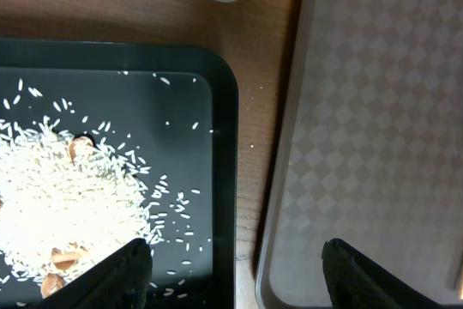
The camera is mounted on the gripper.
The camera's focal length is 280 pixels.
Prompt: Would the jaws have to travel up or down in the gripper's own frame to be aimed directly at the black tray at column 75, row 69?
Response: up

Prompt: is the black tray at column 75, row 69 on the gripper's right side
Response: nope

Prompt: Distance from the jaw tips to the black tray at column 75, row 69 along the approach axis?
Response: approximately 104 millimetres

